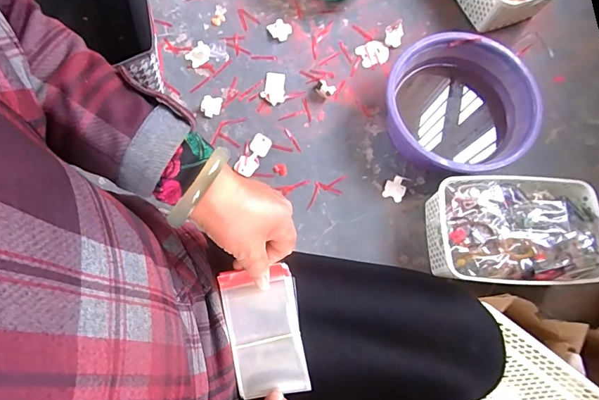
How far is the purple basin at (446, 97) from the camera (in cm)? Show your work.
Edge pixels: (385, 102), (542, 103)
True size ≈ 32.1 cm
Size in the image = √((542 - 385)² + (103 - 102)²) = 157 px
Focal length ≈ 390 px
Distance from the camera = focal length × true size / size in the image = 390 × 32.1 / 157 = 79.7 cm
